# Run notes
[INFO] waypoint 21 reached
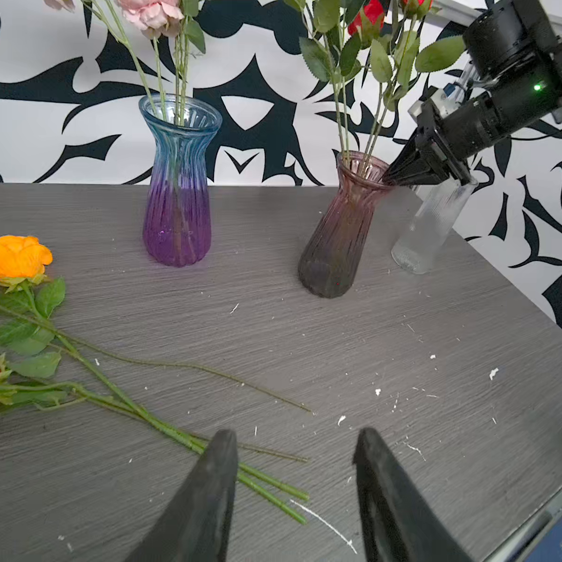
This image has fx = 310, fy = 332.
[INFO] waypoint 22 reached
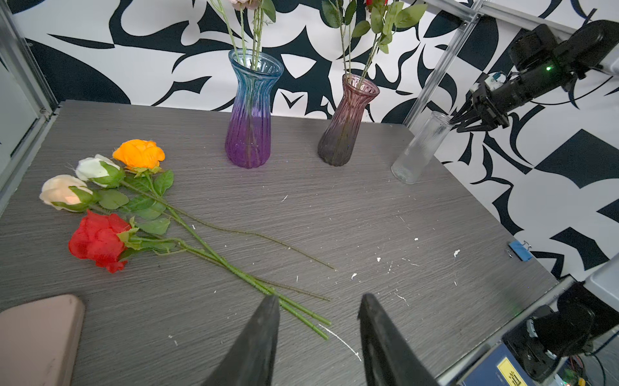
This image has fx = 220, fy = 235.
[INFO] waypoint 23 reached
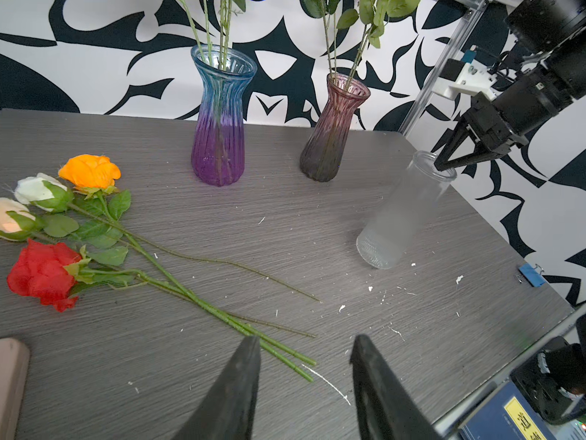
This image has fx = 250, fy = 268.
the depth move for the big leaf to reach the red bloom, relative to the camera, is closer
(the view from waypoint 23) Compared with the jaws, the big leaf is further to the left in the image.
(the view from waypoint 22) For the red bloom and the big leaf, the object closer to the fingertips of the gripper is the red bloom.
